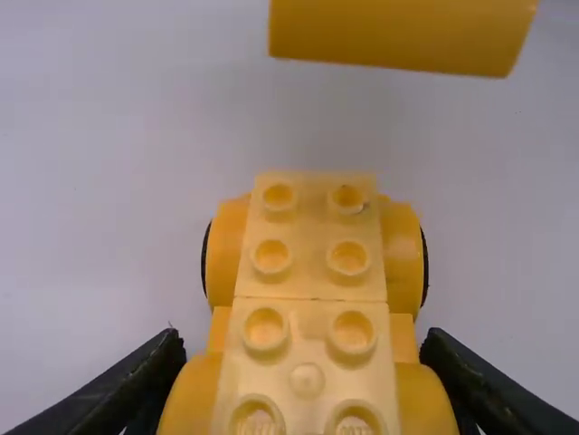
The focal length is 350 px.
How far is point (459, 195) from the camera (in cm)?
14.0
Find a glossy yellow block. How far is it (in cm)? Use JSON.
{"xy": [455, 36], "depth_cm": 4.2}
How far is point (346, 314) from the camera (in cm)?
6.8
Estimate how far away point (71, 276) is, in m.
0.12
